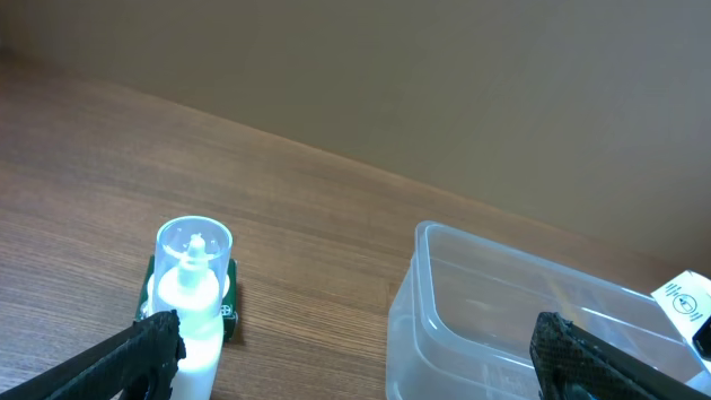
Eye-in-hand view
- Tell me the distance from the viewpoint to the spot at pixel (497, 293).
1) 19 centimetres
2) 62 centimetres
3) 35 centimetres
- 3) 35 centimetres
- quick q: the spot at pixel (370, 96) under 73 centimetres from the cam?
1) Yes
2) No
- 1) Yes
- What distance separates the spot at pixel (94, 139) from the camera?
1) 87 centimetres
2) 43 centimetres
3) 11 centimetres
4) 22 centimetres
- 2) 43 centimetres
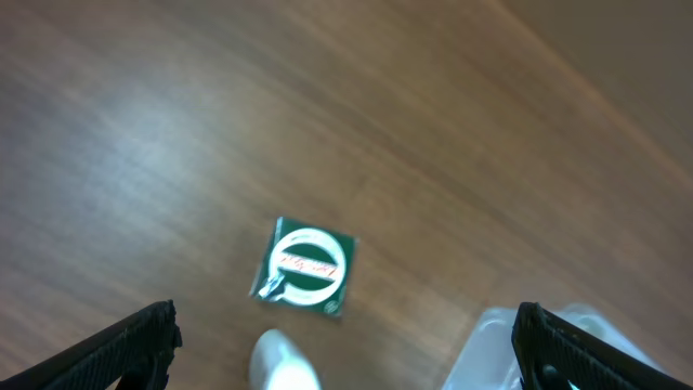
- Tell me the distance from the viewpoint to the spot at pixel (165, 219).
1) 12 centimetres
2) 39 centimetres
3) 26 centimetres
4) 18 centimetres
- 3) 26 centimetres
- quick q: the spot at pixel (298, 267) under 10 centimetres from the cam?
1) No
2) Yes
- 1) No
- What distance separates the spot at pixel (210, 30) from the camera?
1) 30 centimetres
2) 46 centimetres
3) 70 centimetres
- 1) 30 centimetres
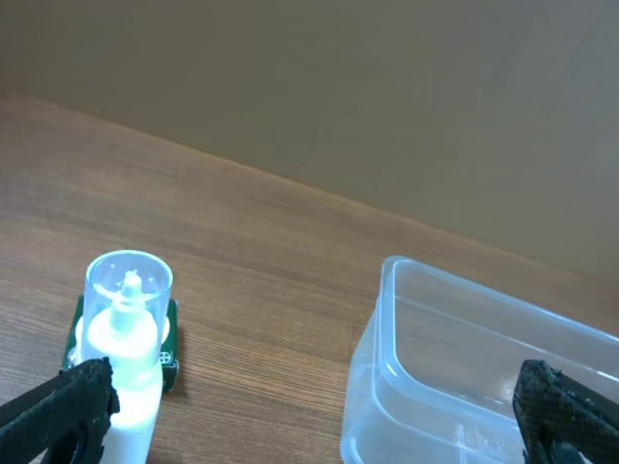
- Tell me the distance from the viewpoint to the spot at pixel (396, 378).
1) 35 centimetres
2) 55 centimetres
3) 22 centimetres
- 3) 22 centimetres
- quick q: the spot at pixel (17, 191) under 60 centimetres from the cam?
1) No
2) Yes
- 2) Yes
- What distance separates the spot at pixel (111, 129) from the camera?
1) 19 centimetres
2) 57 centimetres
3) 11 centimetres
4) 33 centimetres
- 2) 57 centimetres
